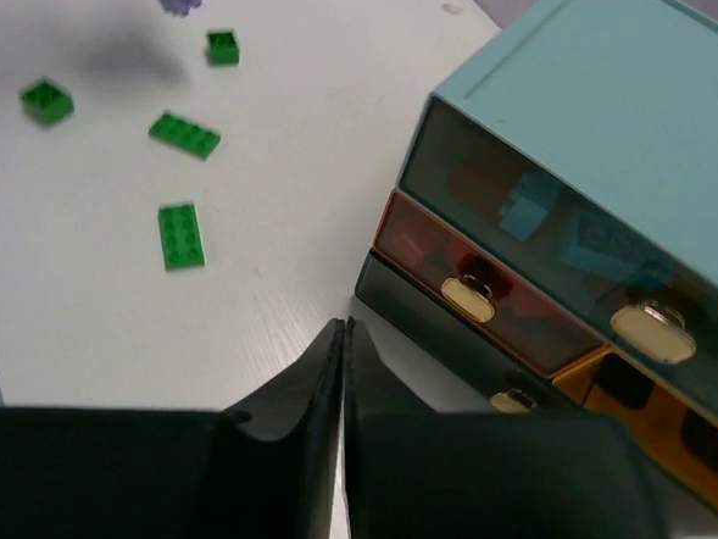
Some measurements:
[INFO] the orange drawer at pixel 488,283 distance to camera: 314 millimetres
[INFO] the top teal drawer at pixel 549,210 distance from viewpoint: 245 millimetres
[INFO] more distant of point 675,357 / point 309,160: Point 309,160
[INFO] point 341,40 distance from viewpoint: 622 millimetres
[INFO] point 294,139 depth value: 522 millimetres
